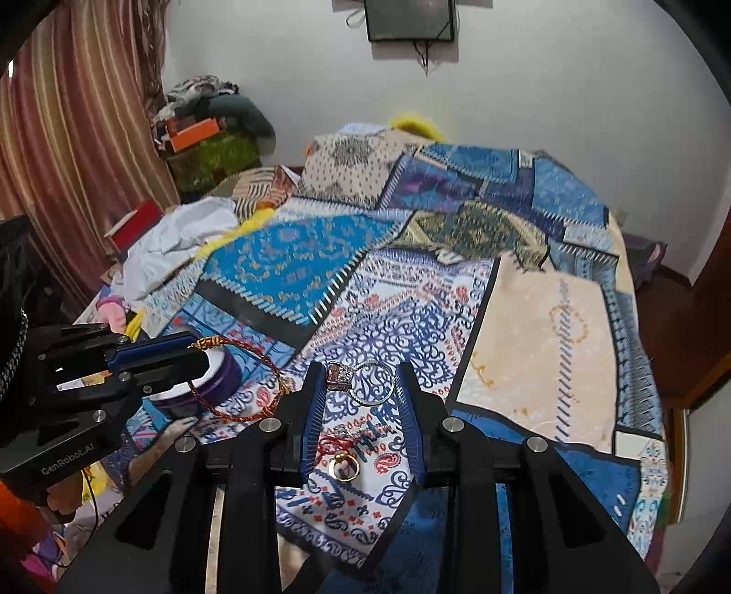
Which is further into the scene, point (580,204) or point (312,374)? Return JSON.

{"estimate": "point (580,204)"}

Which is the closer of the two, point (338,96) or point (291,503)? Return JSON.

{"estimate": "point (291,503)"}

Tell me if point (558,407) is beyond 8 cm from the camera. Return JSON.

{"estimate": true}

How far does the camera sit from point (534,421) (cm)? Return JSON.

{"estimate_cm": 17.4}

